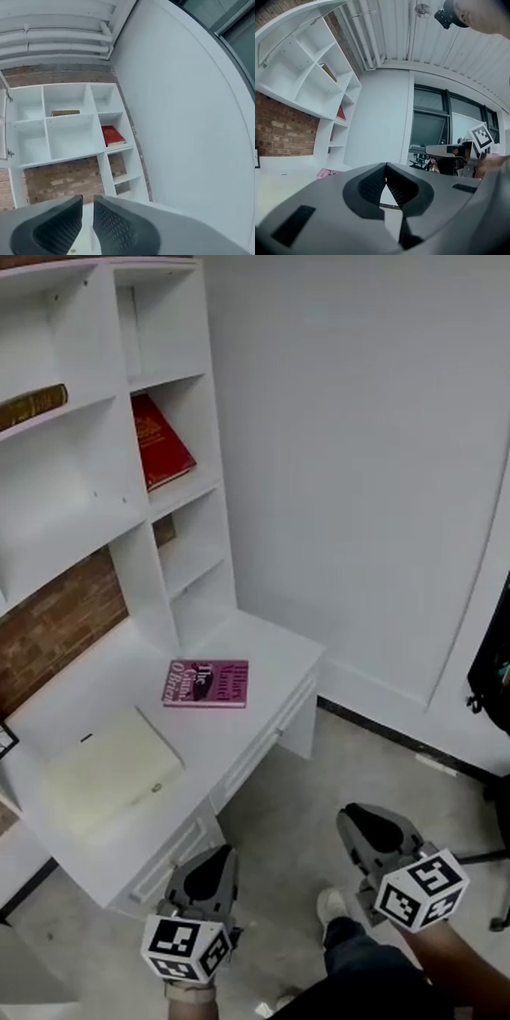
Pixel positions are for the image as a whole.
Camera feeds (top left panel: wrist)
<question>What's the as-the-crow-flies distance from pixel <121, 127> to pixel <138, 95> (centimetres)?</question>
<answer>48 cm</answer>
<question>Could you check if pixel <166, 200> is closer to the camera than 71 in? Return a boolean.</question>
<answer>true</answer>
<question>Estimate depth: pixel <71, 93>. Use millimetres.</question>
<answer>1003 mm</answer>
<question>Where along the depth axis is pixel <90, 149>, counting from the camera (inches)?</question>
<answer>40 in</answer>
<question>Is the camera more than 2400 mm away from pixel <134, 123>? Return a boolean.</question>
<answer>false</answer>
